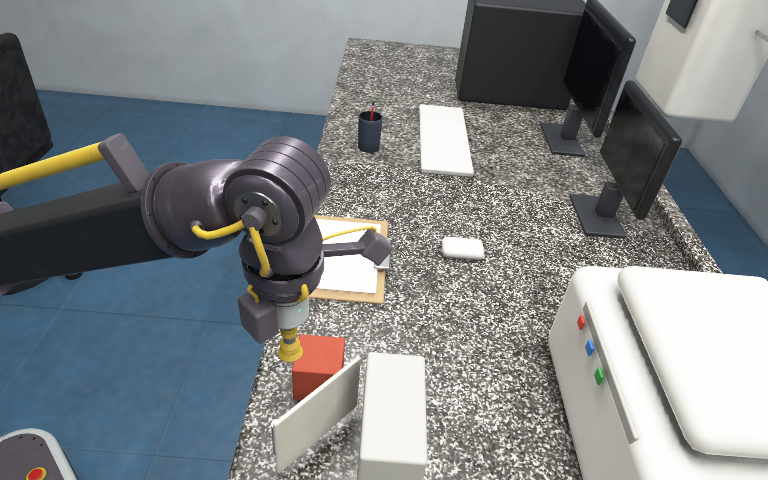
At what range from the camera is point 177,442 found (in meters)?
1.840

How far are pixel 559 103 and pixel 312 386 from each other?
1655 mm

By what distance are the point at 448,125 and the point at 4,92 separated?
5.281 ft

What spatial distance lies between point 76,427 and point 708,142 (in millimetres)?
3915

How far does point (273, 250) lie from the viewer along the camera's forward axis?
42.3cm

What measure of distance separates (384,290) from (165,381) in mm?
1162

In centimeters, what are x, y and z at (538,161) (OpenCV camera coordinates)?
(53.0, -26.9, 186.1)

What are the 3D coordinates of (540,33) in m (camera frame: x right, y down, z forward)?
(0.581, -0.767, 2.015)

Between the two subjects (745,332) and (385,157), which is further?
(385,157)

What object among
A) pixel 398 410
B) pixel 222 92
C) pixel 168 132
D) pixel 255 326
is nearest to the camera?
pixel 255 326

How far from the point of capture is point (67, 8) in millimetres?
3448

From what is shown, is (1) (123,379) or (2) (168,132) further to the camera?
(2) (168,132)

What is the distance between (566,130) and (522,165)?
0.868 feet

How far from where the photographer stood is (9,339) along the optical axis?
2.116 meters

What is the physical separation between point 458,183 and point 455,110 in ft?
1.598

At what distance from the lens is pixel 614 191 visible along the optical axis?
1540 millimetres

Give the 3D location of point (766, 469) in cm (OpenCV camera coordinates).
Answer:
(52.4, 31.5, 74.4)

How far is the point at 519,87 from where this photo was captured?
2147 millimetres

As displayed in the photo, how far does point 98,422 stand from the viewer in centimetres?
187.4

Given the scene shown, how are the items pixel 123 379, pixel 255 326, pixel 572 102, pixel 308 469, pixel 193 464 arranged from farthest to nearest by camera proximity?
pixel 572 102, pixel 123 379, pixel 193 464, pixel 308 469, pixel 255 326

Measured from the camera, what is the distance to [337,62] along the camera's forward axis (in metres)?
3.598

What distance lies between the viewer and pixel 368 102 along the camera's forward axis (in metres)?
2.121

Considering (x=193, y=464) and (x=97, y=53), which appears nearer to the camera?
(x=193, y=464)
